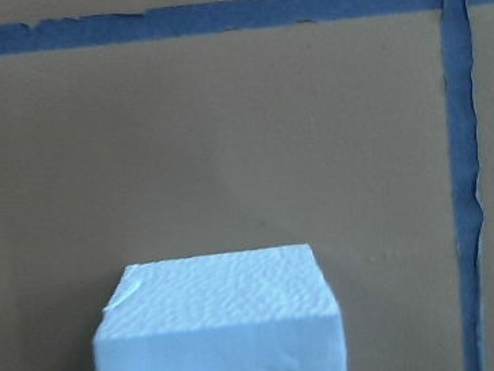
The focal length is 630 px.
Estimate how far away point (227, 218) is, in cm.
20.9
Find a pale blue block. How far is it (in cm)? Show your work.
Location: (220, 348)
Endpoints: (96, 356), (344, 345)
Size in pixels = sqrt((344 - 96)**2 + (356 - 345)**2) = 248 px
Real size ~ 5.9 cm
Distance = focal length * real size / size in pixels = 630 * 5.9 / 248 = 15.0 cm
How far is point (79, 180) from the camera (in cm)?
20.9
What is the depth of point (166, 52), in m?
0.205
